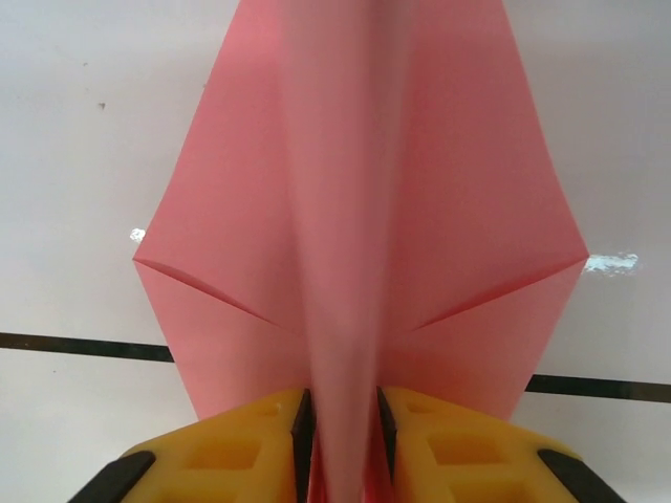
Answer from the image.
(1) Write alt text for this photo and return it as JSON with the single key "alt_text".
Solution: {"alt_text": "Close-up of a folded pinkish-red paper shape between two yellow and black gripper fingers, over a pale surface with a dark line."}
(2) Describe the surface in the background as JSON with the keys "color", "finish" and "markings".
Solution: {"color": "whitish grey", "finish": "glossy, with bright reflections", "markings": "a dark line running across it and a few small specks"}
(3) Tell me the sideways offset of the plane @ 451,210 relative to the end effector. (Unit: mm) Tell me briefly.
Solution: 21 mm right, approximately.
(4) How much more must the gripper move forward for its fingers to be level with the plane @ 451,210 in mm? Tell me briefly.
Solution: Close to 11 mm.
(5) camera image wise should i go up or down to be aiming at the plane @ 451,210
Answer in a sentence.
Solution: The answer is up.
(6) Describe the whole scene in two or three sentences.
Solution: A folded pinkish-red piece, apparently paper, is seen up close between two yellow gripper fingers with black edges. It has a raised central fold that is blurred near the camera, with flat parts spreading out symmetrically on both sides. Behind it is a pale, glossy surface crossed by a dark line.
